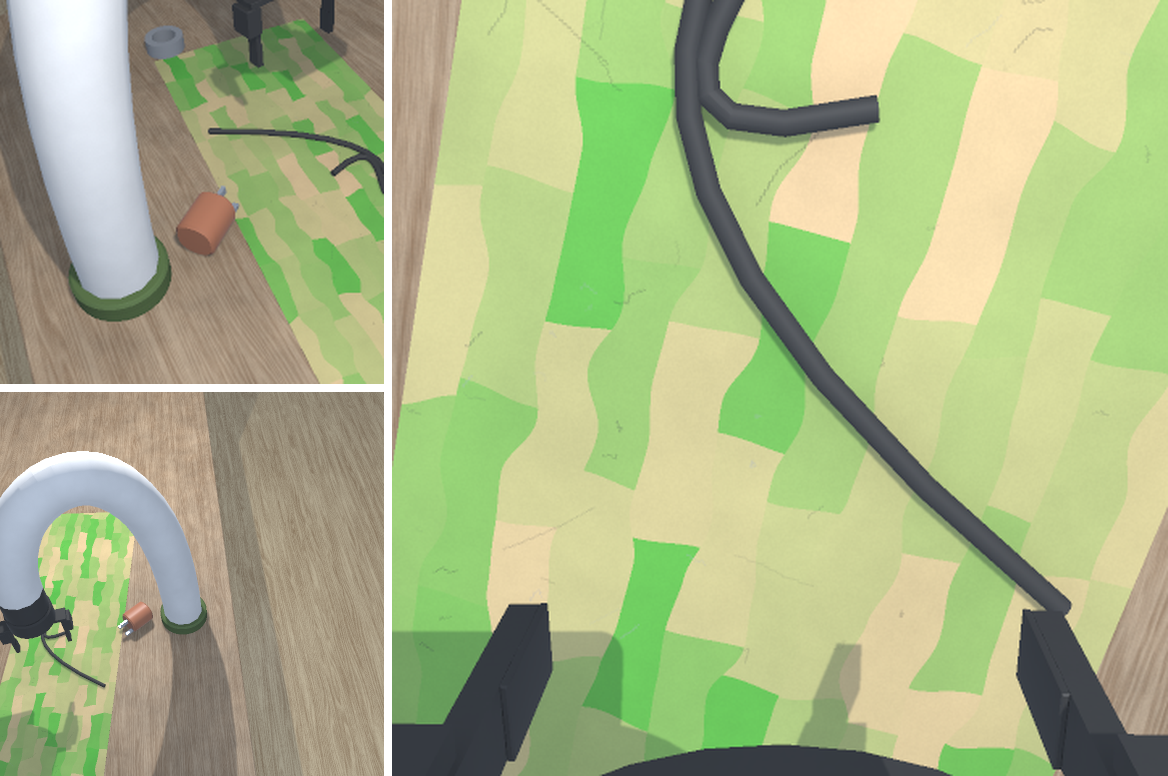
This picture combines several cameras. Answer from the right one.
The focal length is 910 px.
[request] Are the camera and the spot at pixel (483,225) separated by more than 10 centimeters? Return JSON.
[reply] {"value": true}
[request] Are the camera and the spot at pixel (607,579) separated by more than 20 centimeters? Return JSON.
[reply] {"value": true}
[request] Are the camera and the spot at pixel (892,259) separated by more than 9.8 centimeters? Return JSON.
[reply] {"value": true}
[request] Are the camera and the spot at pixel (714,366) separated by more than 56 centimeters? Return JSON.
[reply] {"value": false}
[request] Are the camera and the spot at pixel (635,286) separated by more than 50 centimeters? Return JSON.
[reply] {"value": false}
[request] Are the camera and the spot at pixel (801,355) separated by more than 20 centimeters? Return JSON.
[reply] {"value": true}
